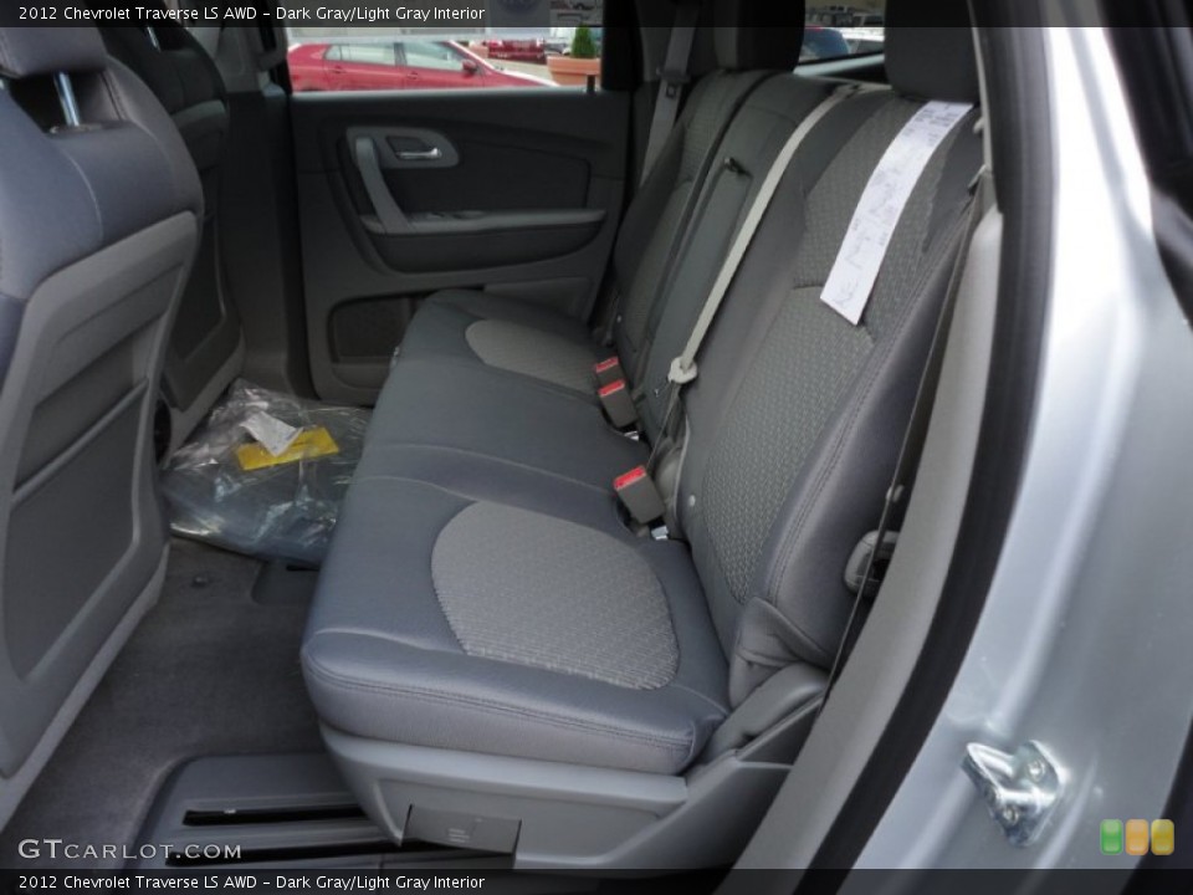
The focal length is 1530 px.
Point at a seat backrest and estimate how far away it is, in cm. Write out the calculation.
Pixel: (820, 371)
Edge pixels: (731, 699), (915, 32)
Size in the image = √((915 - 731)² + (699 - 32)²) = 692 px
Actual size ≈ 79.3 cm
Distance = focal length · actual size / size in the image = 1530 · 79.3 / 692 = 175.3 cm
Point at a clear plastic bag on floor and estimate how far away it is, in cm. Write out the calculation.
Pixel: (264, 490)
Edge pixels: (172, 512), (363, 440)
Size in the image = √((363 - 172)² + (512 - 440)²) = 204 px
Actual size ≈ 35.9 cm
Distance = focal length · actual size / size in the image = 1530 · 35.9 / 204 = 269.2 cm
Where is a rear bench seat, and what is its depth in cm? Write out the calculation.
Pixel: (600, 615)
Edge pixels: (414, 833), (973, 62)
Size in the image = √((973 - 414)² + (833 - 62)²) = 952 px
Actual size ≈ 109.0 cm
Distance = focal length · actual size / size in the image = 1530 · 109.0 / 952 = 175.2 cm
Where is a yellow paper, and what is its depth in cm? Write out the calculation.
Pixel: (292, 454)
Edge pixels: (239, 460), (334, 440)
Size in the image = √((334 - 239)² + (460 - 440)²) = 97 px
Actual size ≈ 18.0 cm
Distance = focal length · actual size / size in the image = 1530 · 18.0 / 97 = 283.9 cm
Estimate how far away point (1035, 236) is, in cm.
129.0
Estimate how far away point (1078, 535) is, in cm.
129.7
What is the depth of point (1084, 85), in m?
1.272
